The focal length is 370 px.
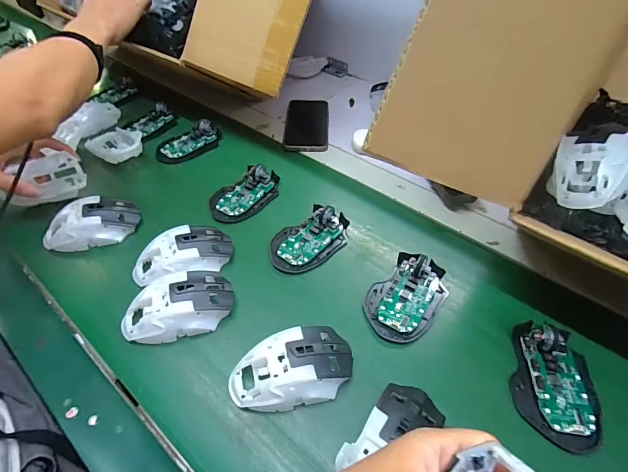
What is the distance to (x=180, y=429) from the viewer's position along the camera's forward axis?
32.7cm

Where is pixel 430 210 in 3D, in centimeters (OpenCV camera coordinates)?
(16.5, -3.6, 52.0)

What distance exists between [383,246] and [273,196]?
176 millimetres

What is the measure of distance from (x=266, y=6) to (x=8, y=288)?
20.37 inches

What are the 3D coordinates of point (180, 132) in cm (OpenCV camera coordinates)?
(-23.3, -18.0, 64.0)

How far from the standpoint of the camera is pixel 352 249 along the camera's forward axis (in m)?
0.466

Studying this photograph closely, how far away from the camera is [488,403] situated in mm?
341

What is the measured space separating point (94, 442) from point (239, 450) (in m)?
0.125

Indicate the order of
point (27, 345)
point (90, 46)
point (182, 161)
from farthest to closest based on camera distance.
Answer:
point (182, 161)
point (90, 46)
point (27, 345)

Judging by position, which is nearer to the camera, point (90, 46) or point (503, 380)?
point (503, 380)

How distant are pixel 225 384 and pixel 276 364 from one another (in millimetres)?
58

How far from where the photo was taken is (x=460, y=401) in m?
0.340

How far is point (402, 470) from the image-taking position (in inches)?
6.87

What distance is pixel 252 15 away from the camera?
569mm

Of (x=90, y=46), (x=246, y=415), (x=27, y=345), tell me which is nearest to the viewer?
(x=246, y=415)

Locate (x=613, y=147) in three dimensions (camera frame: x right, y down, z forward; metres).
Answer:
(0.277, -0.082, 0.342)

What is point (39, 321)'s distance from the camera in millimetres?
397

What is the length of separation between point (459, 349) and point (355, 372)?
11.2 cm

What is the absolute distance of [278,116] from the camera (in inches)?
27.37

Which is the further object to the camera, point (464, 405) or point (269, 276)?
point (269, 276)

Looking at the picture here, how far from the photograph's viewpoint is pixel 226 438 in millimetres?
316
